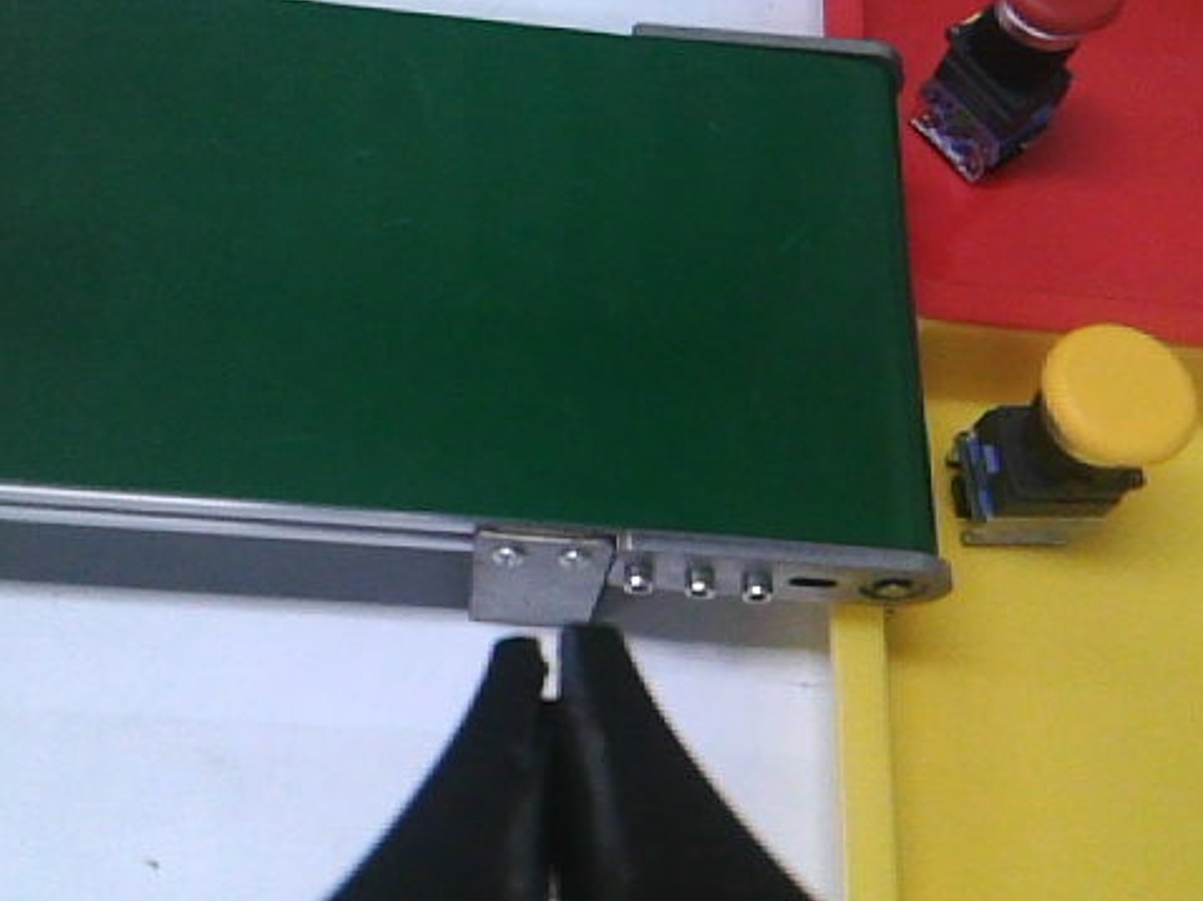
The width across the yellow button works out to 3.6 cm.
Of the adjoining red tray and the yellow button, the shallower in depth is the yellow button.
